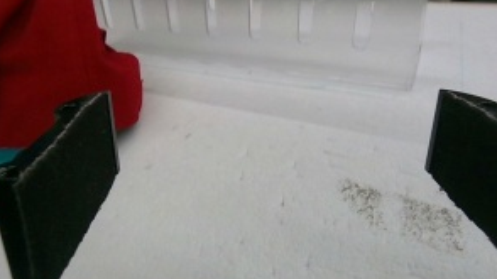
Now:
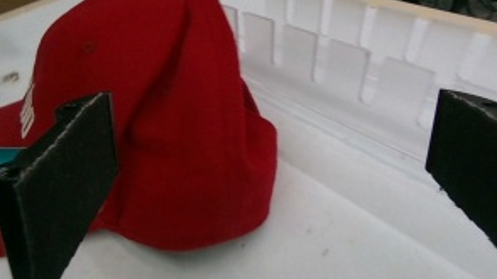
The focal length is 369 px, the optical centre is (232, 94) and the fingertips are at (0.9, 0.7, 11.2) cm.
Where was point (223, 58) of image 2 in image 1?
out of view
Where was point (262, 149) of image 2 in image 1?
[122, 59]
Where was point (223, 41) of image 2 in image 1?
out of view
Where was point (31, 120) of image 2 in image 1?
out of view
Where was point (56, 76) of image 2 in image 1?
out of view
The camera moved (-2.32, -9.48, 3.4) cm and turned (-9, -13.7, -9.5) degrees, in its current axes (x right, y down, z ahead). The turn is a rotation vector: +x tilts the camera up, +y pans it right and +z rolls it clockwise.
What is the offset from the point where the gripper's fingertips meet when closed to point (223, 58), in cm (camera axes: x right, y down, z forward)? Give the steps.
Same point in image 1: out of view, so can't triangulate
Estimated depth ≈ 19.7 cm
Right of the camera = (x - centre x) * depth / focal length = (223 - 232) * 19.7 / 369 = -0.5 cm
Down from the camera = (y - centre y) * depth / focal length = (58 - 94) * 19.7 / 369 = -1.9 cm
Offset = (right, down, depth) - fingertips = (-0.5, -1.9, 19.7) - (0.9, 0.7, 11.2) = (-1.4, -2.6, 8.5) cm
Between the fingers? no
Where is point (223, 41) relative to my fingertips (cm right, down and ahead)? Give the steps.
Same point in image 1: out of view, so can't triangulate
Estimated depth ≈ 20.2 cm
Right of the camera = (x - centre x) * depth / focal length = (223 - 232) * 20.2 / 369 = -0.5 cm
Down from the camera = (y - centre y) * depth / focal length = (41 - 94) * 20.2 / 369 = -2.9 cm
Offset = (right, down, depth) - fingertips = (-0.5, -2.9, 20.2) - (0.9, 0.7, 11.2) = (-1.4, -3.6, 9.0) cm
Between the fingers? no
